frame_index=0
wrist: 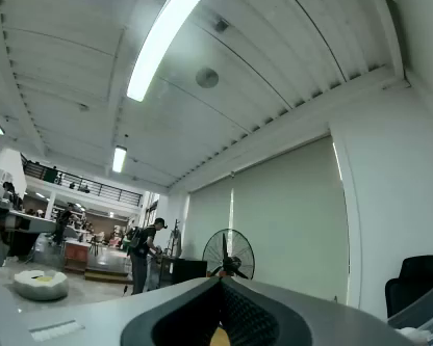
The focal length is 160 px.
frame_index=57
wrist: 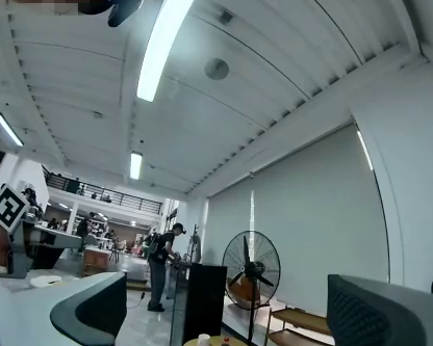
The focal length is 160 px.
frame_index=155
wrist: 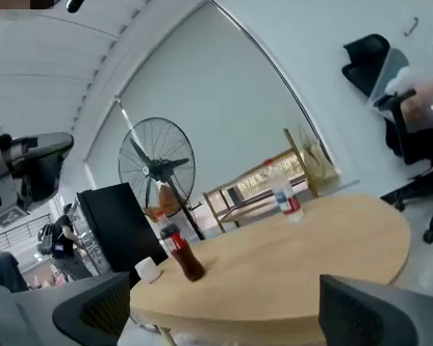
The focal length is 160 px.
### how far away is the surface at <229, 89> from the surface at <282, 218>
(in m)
1.3 metres

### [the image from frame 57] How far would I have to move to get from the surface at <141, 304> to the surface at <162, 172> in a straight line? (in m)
3.0 metres

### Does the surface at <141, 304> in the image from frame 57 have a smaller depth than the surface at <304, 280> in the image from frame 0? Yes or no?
No

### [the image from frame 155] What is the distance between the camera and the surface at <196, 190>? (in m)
1.7 metres

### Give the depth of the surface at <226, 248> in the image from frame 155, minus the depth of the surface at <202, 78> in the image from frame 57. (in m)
-1.1 metres

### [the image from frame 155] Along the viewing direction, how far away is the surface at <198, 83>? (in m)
1.5 metres

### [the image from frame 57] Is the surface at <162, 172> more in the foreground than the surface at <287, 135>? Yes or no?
No

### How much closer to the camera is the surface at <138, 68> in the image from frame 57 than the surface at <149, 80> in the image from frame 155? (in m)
0.3 metres

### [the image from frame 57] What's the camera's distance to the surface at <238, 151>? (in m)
2.8 metres

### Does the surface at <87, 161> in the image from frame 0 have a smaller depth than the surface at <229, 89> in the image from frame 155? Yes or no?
No

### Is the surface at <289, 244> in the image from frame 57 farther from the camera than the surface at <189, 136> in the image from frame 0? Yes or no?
No

